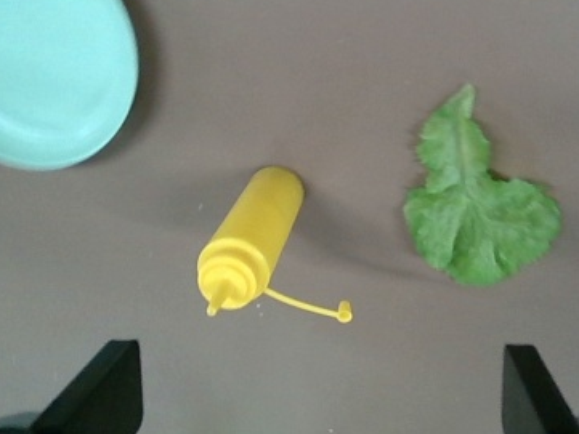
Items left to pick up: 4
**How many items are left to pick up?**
4 items

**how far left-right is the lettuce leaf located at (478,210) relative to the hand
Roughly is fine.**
That's 10 cm right.

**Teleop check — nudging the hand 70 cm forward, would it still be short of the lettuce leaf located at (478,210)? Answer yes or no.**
No.

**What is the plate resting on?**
A plain grey-brown surface.

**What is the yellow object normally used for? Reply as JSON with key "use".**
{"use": "squeezing out a condiment such as mustard"}

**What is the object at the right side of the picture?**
It is a green lettuce leaf.

